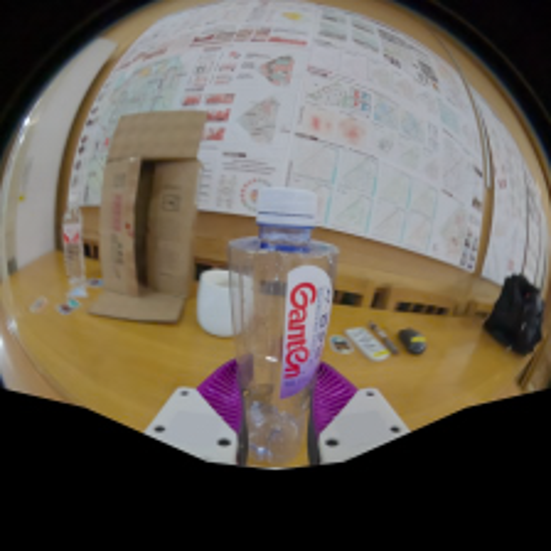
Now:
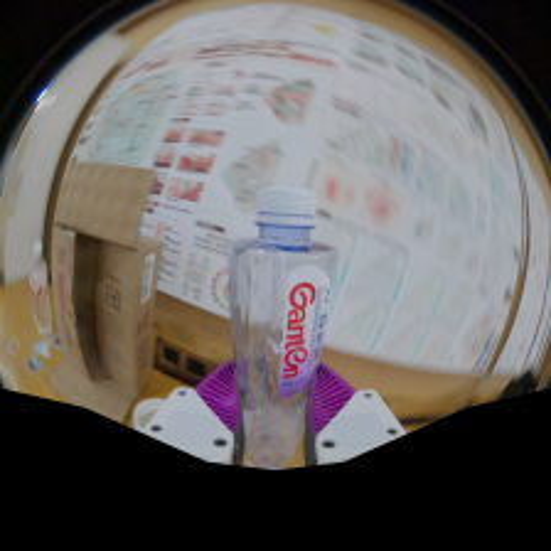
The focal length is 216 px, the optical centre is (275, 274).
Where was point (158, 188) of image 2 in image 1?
hidden
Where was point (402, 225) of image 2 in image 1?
[368, 142]
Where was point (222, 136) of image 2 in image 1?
[232, 96]
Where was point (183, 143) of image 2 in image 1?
[201, 104]
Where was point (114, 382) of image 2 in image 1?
[162, 292]
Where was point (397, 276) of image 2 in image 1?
[372, 176]
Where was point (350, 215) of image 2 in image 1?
[331, 137]
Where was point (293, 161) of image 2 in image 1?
[287, 108]
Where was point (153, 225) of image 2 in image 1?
hidden
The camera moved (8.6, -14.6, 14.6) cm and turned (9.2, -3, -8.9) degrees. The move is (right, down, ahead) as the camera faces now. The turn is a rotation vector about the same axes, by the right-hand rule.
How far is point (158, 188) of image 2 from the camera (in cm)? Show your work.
Same point in image 1: hidden, so can't triangulate
Depth ≈ 38.3 cm
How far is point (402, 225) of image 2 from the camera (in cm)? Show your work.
Same point in image 1: (368, 142)
Lens distortion: too large to triangulate
Depth ≈ 36.2 cm
